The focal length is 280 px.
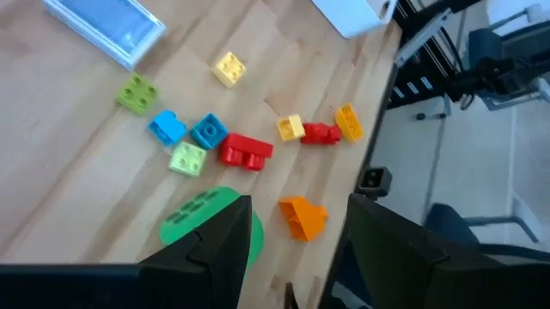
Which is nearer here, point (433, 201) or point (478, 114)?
point (433, 201)

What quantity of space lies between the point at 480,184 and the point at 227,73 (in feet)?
10.817

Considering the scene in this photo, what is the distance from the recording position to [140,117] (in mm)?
308

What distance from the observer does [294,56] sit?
45.6cm

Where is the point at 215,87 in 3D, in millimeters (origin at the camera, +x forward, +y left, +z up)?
(366, 82, 91)

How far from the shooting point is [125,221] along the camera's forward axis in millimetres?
288

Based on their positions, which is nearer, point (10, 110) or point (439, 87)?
point (10, 110)

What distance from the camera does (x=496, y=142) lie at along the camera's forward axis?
10.563ft

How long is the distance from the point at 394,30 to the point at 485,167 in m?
3.048

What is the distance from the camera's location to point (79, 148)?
272mm

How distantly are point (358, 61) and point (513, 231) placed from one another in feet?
7.535

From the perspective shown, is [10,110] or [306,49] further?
[306,49]

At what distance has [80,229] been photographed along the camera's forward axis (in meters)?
0.265

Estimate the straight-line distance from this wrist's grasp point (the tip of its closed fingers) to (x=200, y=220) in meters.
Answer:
0.176

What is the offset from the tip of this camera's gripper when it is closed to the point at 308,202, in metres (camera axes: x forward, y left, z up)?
(0.286, -0.035, -0.045)

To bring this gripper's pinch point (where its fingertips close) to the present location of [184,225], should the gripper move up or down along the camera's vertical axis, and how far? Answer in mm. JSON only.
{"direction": "down", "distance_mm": 44}

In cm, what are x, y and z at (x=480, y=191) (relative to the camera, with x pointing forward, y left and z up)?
(280.4, -207.1, -35.5)

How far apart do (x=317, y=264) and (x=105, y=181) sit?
0.314 meters

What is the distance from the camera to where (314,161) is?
451 millimetres

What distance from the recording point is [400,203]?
1.989 meters

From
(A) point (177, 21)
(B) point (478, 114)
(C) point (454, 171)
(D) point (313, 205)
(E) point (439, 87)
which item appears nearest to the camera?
(A) point (177, 21)

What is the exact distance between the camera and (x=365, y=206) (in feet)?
0.304

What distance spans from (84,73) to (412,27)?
67.6cm

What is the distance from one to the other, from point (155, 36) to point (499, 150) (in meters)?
4.048

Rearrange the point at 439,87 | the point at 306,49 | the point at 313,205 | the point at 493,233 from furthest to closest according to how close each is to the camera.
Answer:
the point at 493,233 → the point at 439,87 → the point at 306,49 → the point at 313,205

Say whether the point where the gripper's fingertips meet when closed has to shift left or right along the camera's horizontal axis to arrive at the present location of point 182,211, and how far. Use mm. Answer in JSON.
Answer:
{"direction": "left", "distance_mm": 110}

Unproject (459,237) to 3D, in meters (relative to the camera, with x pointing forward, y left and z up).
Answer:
(1.307, -0.863, -0.381)
